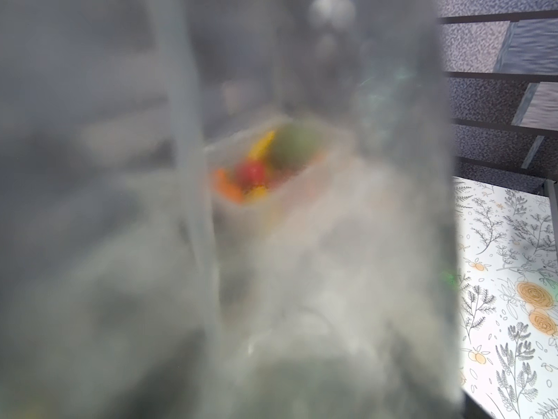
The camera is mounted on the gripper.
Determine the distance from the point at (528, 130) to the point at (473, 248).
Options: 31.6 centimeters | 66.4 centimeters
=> 31.6 centimeters
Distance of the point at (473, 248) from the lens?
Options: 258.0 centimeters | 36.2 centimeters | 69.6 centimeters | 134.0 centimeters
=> 36.2 centimeters
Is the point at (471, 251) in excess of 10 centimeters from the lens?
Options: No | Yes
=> Yes
